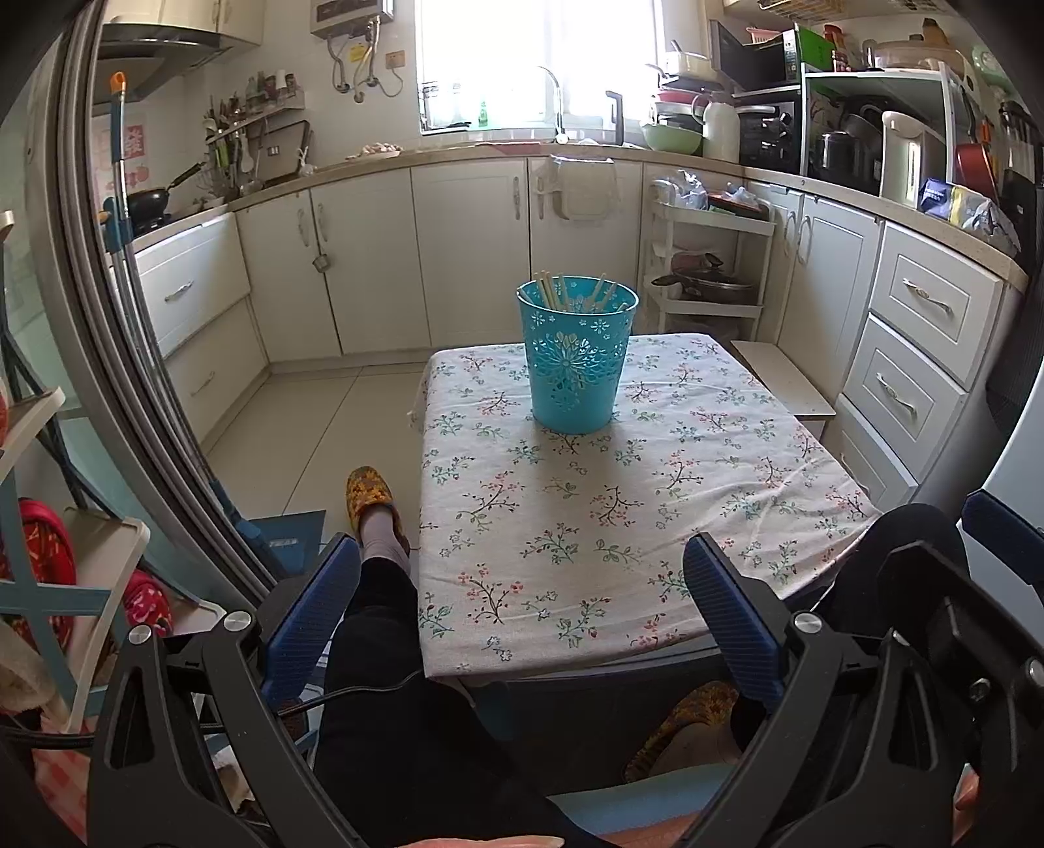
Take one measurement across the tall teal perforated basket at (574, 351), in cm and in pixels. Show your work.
Physical size ≈ 10.6 cm
Opposite edges: (527, 357), (624, 360)
Size in pixels = √((624 − 527)² + (360 − 357)²) = 97 px
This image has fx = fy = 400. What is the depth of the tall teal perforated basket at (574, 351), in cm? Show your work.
Distance = focal length × physical size ÷ size in pixels = 400 × 10.6 ÷ 97 = 43.7 cm
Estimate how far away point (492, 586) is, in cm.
30.9
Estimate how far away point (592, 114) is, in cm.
136.5
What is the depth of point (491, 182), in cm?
109.3
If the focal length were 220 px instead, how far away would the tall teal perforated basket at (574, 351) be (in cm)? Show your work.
Distance = focal length × physical size ÷ size in pixels = 220 × 10.6 ÷ 97 = 24.0 cm
